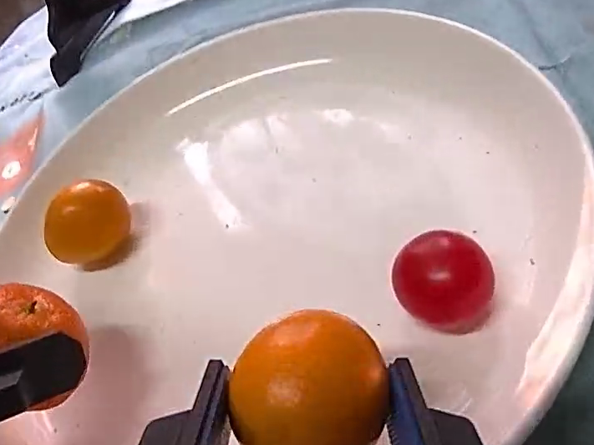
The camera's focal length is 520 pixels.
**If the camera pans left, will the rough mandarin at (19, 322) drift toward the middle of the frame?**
yes

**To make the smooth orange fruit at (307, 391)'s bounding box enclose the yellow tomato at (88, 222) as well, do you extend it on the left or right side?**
left

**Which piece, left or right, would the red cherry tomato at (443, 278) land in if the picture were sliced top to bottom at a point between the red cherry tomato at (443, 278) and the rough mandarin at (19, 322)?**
right

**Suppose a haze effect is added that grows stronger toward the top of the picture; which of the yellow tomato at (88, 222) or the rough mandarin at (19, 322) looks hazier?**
the yellow tomato

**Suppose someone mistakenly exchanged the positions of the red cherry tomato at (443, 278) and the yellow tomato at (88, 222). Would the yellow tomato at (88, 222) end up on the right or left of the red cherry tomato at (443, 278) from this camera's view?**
right

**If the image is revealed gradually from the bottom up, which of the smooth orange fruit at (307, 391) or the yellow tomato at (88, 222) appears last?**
the yellow tomato

